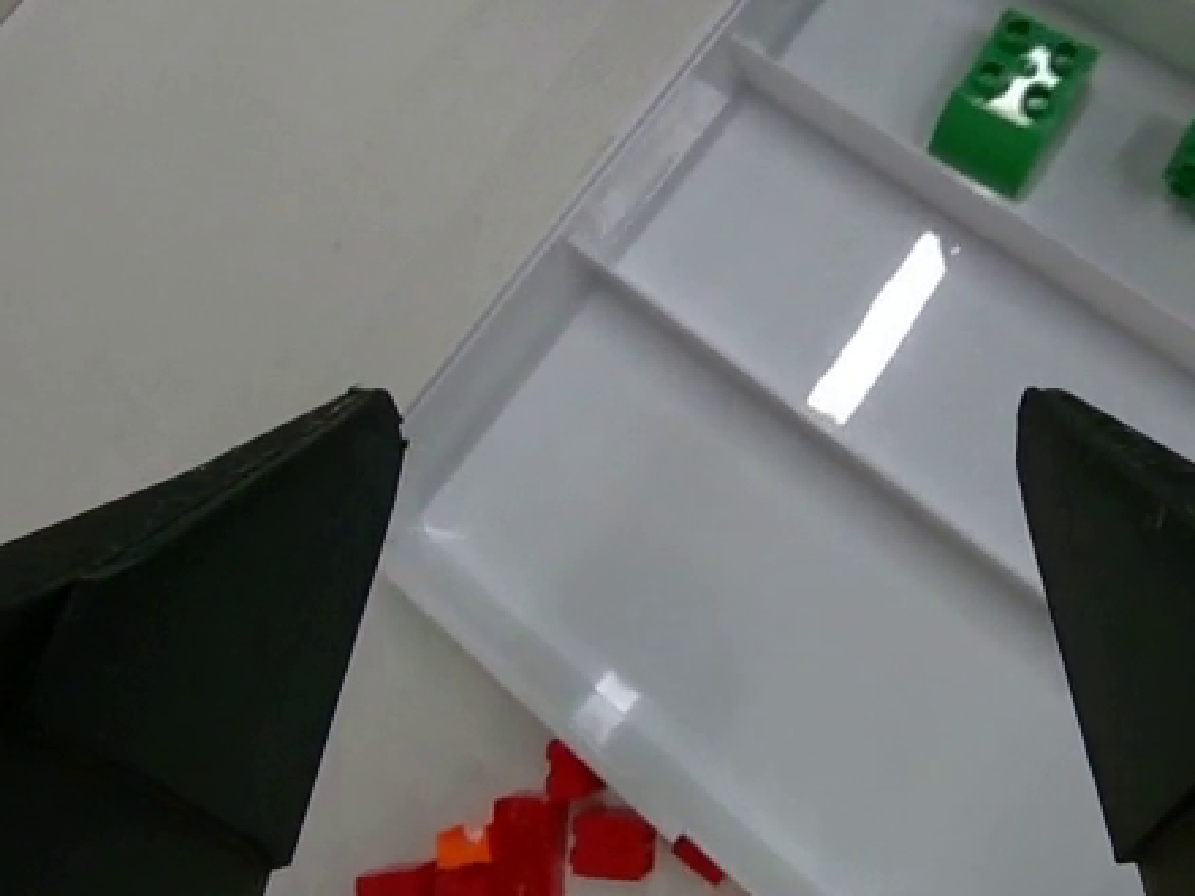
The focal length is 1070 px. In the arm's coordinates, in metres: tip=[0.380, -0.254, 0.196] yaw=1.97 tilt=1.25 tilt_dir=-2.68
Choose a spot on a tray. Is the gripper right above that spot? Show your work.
Tray: pixel (712, 511)
Spot straight below the gripper: (837, 558)
Gap right in the image ≈ -0.037 m
Gap up in the image ≈ 0.015 m
Image right, in the arm's axes = (cos(yaw), sin(yaw)) = (cos(1.97), sin(1.97)) = (-0.389, 0.921)
Image up, in the arm's axes = (-sin(yaw), cos(yaw)) = (-0.921, -0.389)
Move = gap right × image right + gap up × image up = -0.037 × (-0.389, 0.921) + 0.015 × (-0.921, -0.389) = (0.001, -0.040) m
Target = tip + move = (0.380, -0.254) + (0.001, -0.040) = (0.381, -0.294) m
Distance to move = √(0.001² + (-0.040)²) = 0.040 m
Lined up (within 0.02 m)? 0.040 ≥ 0.02, so no
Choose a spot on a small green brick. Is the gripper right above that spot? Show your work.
Small green brick: pixel (1014, 104)
Spot straight below the gripper: (837, 558)
Gap right in the image ≈ 0.060 m
Gap up in the image ≈ 0.128 m
Image right, in the arm's axes = (cos(yaw), sin(yaw)) = (cos(1.97), sin(1.97)) = (-0.389, 0.921)
Image up, in the arm's axes = (-sin(yaw), cos(yaw)) = (-0.921, -0.389)
Move = gap right × image right + gap up × image up = 0.060 × (-0.389, 0.921) + 0.128 × (-0.921, -0.389) = (-0.141, 0.005) m
Target = tip + move = (0.380, -0.254) + (-0.141, 0.005) = (0.239, -0.249) m
Distance to move = √((-0.141)² + 0.005²) = 0.141 m
Lined up (within 0.02 m)? 0.141 ≥ 0.02, so no
